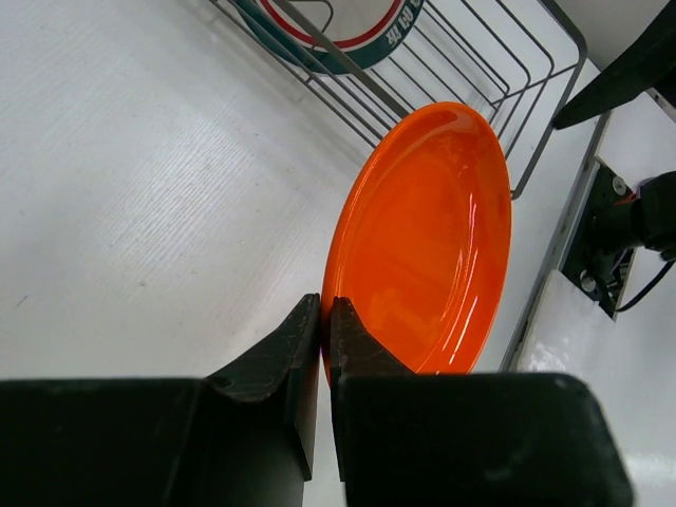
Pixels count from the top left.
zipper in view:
0
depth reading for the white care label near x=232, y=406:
not visible
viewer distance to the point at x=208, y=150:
0.374 m
